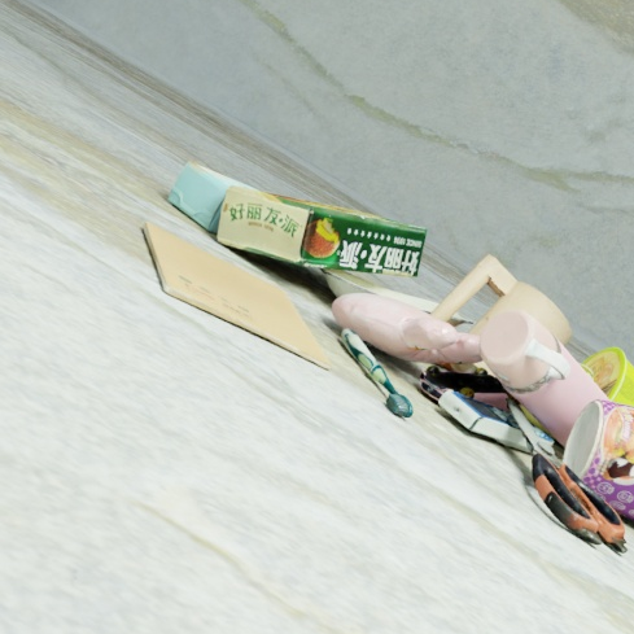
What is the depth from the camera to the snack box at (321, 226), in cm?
129.5
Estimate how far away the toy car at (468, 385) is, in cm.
111.5
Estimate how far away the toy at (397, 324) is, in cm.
112.3
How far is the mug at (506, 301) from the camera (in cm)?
121.4
